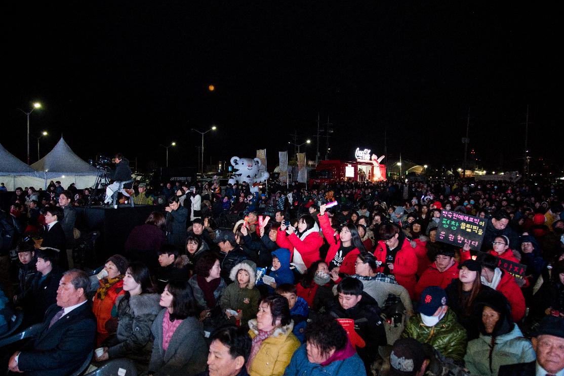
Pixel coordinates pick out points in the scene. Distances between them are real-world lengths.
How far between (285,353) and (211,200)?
521 inches

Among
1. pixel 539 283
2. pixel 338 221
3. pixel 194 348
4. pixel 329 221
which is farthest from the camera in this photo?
pixel 338 221

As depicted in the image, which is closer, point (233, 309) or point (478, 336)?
point (478, 336)

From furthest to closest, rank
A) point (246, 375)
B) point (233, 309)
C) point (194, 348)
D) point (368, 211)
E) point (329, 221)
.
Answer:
point (368, 211), point (329, 221), point (233, 309), point (194, 348), point (246, 375)

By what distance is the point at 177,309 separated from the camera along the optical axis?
344 cm

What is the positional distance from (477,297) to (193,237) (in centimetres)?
437

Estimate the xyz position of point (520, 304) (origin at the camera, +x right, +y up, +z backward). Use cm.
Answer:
(301, -147, -454)

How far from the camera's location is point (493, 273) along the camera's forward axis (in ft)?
14.9

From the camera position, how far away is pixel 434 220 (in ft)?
30.3

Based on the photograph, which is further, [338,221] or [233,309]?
[338,221]

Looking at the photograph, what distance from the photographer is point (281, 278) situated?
18.5 feet

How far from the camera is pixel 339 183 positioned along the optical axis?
2986cm

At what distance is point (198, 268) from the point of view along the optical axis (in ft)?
15.5

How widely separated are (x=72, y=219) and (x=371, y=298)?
22.1 ft

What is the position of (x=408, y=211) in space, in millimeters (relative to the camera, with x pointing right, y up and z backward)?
(4063, -772, -11566)

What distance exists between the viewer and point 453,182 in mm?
33699

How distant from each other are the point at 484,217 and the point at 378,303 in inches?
170

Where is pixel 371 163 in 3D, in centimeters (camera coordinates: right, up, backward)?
(1411, 387, -5712)

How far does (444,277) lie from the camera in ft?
16.9

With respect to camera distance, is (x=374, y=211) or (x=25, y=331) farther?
(x=374, y=211)

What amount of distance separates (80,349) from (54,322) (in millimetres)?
427

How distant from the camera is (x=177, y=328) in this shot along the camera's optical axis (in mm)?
3417

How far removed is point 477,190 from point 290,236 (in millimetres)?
22463
